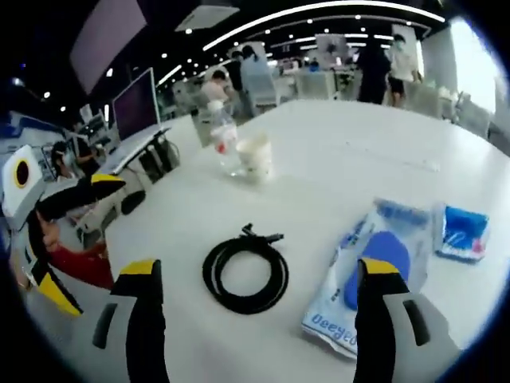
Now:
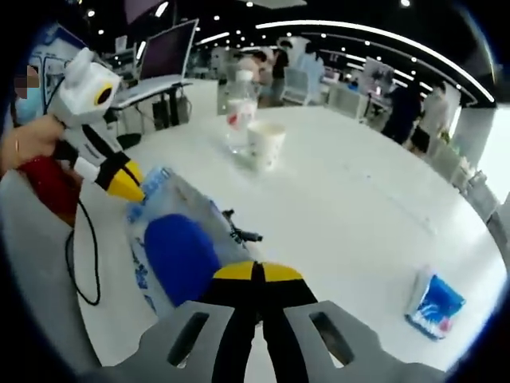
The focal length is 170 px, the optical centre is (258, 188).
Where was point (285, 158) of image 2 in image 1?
[279, 161]
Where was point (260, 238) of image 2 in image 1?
[282, 235]
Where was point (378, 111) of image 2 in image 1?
[346, 80]
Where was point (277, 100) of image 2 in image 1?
[251, 109]
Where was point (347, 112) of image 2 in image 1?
[319, 93]
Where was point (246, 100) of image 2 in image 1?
[226, 127]
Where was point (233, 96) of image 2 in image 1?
[213, 128]
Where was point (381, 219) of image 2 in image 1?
[383, 178]
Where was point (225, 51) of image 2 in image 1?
[185, 83]
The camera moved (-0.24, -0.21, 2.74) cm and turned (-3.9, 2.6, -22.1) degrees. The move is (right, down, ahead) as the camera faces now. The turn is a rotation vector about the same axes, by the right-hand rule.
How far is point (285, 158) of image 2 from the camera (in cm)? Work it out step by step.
Match in image 1: (279, 161)
Lens distortion: small
Without the rotation = (279, 161) rotated by (3.9, -2.6, 22.1) degrees = (282, 158)
Shift in x = 282 - 285 = -3 px, too small to triangulate
Estimated depth ≈ 36.1 cm
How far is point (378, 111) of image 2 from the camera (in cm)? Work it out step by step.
Match in image 1: (346, 80)
Lens distortion: too large to triangulate
Estimated depth ≈ 211.5 cm
